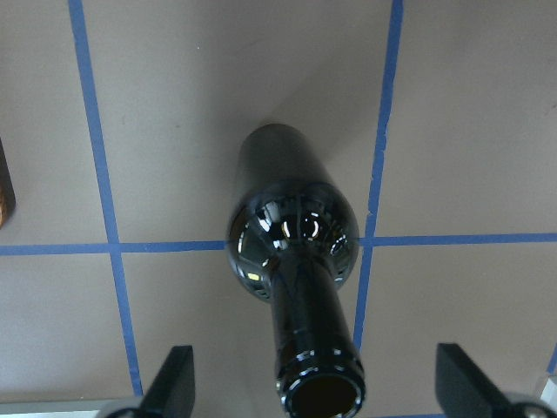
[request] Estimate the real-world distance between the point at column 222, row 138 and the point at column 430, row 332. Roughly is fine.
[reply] ~31 cm
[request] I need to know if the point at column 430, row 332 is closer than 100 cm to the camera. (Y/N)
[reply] Y
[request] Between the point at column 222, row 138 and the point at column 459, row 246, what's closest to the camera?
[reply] the point at column 222, row 138
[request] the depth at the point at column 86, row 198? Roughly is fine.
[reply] ~35 cm
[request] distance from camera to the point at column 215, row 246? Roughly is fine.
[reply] ~38 cm
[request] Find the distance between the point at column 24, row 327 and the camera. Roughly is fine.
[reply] ~40 cm
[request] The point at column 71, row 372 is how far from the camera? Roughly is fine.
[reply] ~43 cm
